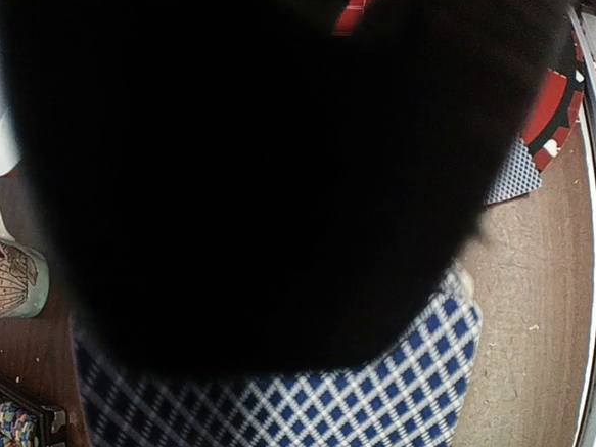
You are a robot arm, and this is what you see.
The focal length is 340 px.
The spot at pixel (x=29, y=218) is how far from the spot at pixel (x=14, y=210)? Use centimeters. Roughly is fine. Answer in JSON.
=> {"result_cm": 4}
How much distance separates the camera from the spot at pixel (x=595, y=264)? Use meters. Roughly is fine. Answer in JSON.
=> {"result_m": 0.19}
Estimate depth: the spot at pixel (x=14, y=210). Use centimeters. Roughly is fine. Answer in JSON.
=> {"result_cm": 33}
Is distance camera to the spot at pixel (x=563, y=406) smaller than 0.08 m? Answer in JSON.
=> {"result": false}
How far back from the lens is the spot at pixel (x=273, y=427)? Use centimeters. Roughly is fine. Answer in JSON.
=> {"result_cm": 5}
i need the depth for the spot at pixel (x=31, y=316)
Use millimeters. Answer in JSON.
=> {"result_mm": 276}
